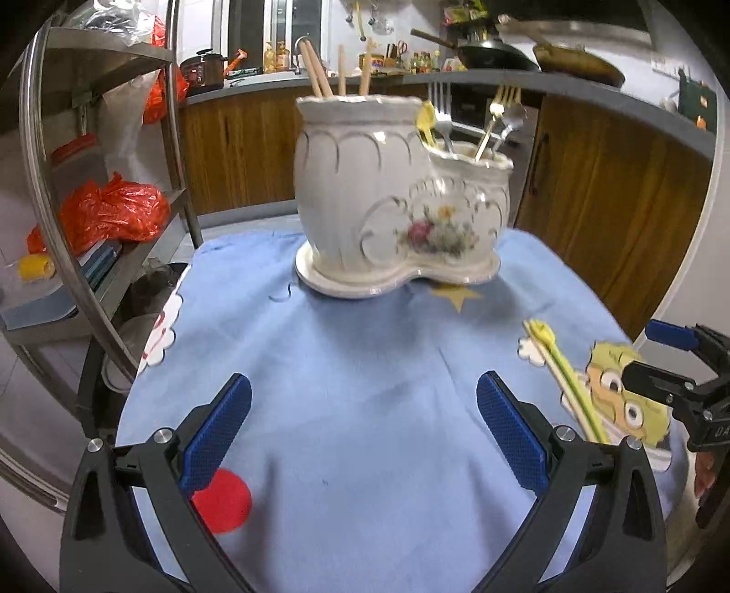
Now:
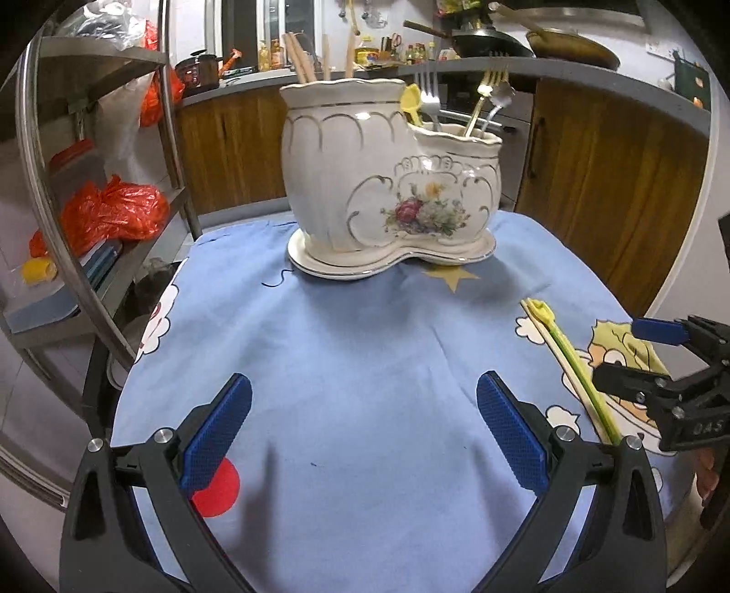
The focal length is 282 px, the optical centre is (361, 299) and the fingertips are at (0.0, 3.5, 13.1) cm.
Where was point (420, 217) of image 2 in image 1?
[430, 238]
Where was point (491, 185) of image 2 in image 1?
[501, 209]
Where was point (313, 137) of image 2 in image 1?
[329, 154]
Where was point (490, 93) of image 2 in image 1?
[502, 113]
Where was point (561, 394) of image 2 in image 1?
[559, 414]
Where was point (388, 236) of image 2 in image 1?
[398, 256]
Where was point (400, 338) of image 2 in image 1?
[407, 358]
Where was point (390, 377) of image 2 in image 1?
[395, 396]
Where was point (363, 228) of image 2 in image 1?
[375, 248]
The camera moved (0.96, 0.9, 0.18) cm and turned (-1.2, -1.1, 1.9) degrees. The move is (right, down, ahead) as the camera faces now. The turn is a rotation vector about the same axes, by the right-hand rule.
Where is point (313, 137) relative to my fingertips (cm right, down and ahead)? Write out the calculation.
In image 1: (329, 154)
Lens distortion: too large to triangulate
Depth ≈ 14.4 cm
Right of the camera ≈ -2.9 cm
Down from the camera ≈ -9.5 cm
Offset = (right, down, depth) - fingertips = (-2.9, -9.5, 14.4) - (0.0, 3.5, 13.1) = (-2.9, -13.0, 1.3) cm
If I closed now, would that point be between the fingertips? no
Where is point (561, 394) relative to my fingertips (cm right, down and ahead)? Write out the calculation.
In image 1: (559, 414)
Lens distortion: too large to triangulate
Depth ≈ 14.0 cm
Right of the camera ≈ 12.9 cm
Down from the camera ≈ 6.1 cm
Offset = (right, down, depth) - fingertips = (12.9, 6.1, 14.0) - (0.0, 3.5, 13.1) = (12.9, 2.6, 0.9) cm
If I closed now, would that point be between the fingertips? no
